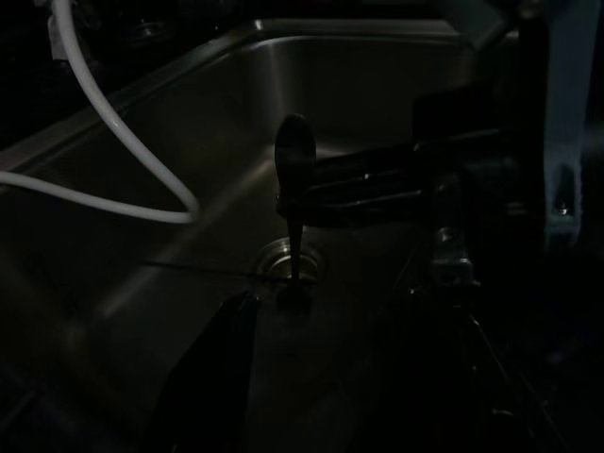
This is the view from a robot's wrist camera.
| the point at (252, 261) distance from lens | 459 mm |
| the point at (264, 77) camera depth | 526 mm |
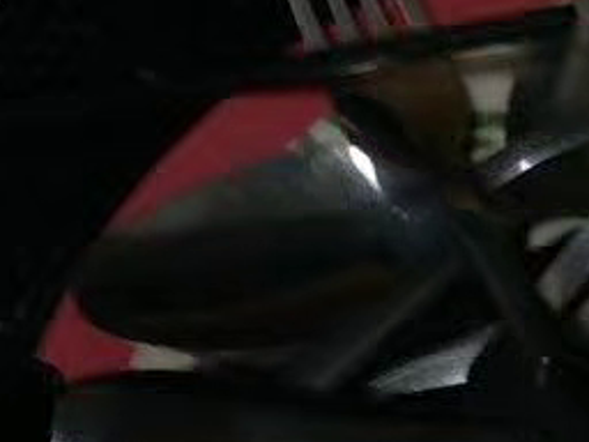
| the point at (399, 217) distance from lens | 153 mm |
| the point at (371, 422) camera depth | 134 mm |
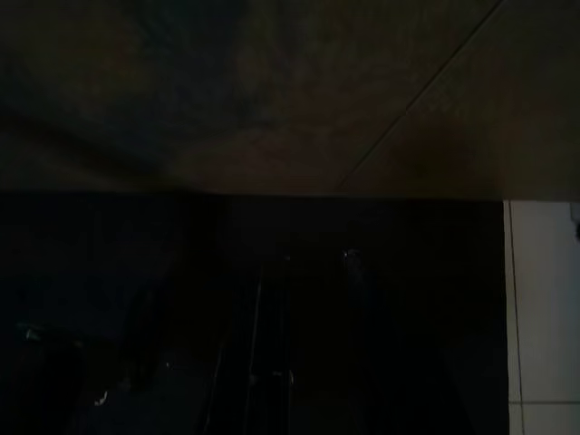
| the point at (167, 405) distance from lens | 657 mm |
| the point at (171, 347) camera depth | 669 mm |
